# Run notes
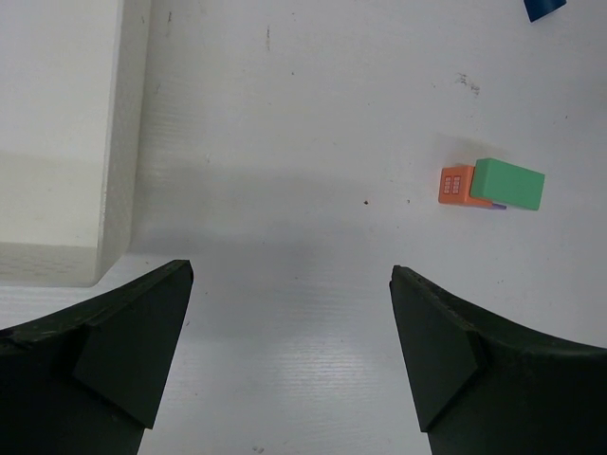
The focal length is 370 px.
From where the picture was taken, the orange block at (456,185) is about 294 millimeters away.
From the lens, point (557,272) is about 367 millimeters away.
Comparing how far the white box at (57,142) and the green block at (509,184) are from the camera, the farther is the green block.
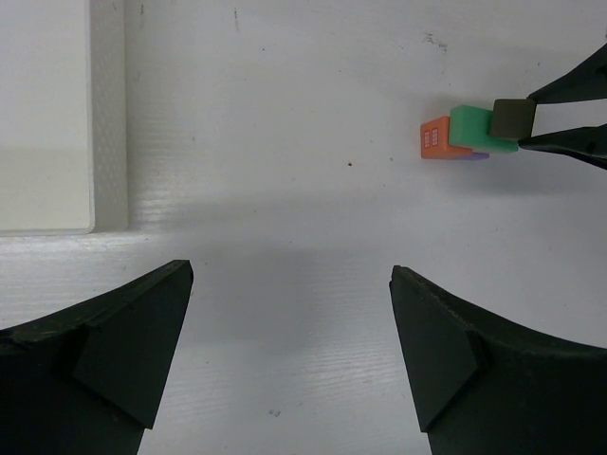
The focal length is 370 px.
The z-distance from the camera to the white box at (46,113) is 232 millimeters.
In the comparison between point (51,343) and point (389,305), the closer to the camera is point (51,343).
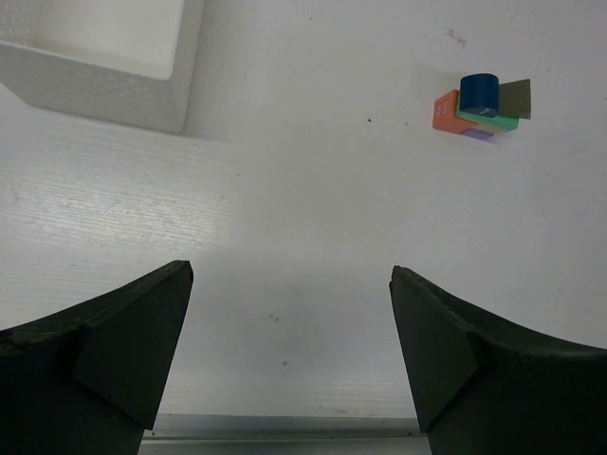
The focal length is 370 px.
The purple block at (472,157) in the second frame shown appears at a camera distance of 324 millimeters.
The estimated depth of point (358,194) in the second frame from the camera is 303 millimeters.
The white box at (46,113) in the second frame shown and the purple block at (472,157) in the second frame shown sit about 323 millimeters from each other.
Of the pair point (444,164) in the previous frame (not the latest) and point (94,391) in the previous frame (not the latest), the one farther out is point (444,164) in the previous frame (not the latest).
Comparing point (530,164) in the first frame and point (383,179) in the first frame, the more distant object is point (530,164) in the first frame.
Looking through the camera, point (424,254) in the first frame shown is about 311 millimeters away.
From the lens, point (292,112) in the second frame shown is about 285 millimeters away.
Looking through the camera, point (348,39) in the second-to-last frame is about 299 millimeters away.
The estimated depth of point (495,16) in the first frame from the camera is 318 millimeters.
